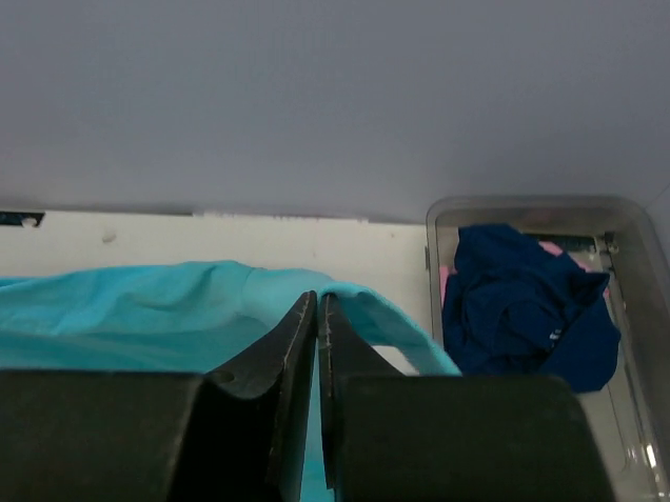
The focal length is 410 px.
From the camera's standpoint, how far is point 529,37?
15.92 inches

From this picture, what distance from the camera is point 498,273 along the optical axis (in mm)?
543

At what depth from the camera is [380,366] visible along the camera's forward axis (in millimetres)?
84

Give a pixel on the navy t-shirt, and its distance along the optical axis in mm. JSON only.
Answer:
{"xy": [525, 308], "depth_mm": 490}

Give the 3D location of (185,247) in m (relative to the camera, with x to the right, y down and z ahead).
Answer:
(-0.260, -0.005, 0.719)

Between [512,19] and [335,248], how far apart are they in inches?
15.95

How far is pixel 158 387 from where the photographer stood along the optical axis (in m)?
0.035

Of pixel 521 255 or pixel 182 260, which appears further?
pixel 182 260

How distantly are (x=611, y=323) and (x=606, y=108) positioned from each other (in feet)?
0.821

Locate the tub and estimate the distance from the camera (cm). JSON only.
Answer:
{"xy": [630, 345], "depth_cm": 56.8}

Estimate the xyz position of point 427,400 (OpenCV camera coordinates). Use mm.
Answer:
(8, 12, 34)

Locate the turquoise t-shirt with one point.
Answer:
[135,308]

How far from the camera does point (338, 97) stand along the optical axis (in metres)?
0.495

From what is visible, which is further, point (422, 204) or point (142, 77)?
point (422, 204)

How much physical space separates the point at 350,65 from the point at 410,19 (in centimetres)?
8.1

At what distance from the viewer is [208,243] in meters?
0.719

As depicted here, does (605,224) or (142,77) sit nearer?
(142,77)

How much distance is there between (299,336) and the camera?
10.7cm

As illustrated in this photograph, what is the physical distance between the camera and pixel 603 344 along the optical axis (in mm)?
488

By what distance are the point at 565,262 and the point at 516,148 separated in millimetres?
174
